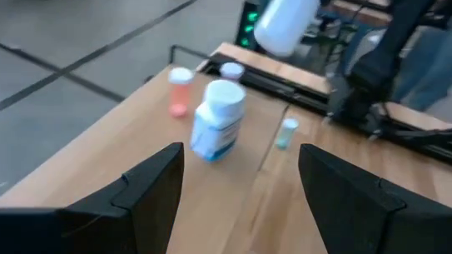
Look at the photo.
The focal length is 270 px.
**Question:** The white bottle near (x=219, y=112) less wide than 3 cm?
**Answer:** no

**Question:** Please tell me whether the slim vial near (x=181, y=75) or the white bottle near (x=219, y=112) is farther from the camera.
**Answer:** The slim vial is farther.

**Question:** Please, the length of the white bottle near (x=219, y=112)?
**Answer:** My estimate is 9.0 cm.

